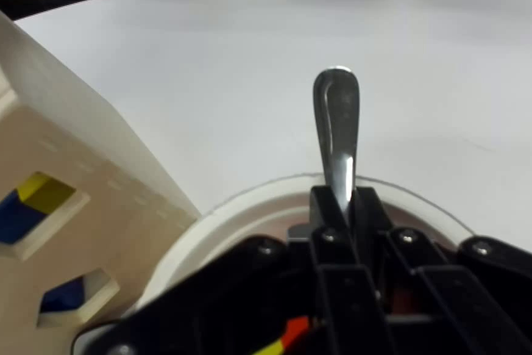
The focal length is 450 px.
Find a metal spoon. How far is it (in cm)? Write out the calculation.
Location: (337, 90)
Opposite edges: (320, 144), (356, 144)
Size in pixels = 356 − 320 = 36 px
Physical size ≈ 1.4 cm
Distance from the camera = focal length × physical size ÷ size in pixels = 450 × 1.4 ÷ 36 = 17.5 cm
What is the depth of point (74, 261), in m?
0.199
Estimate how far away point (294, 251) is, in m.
0.129
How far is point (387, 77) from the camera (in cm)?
26.0
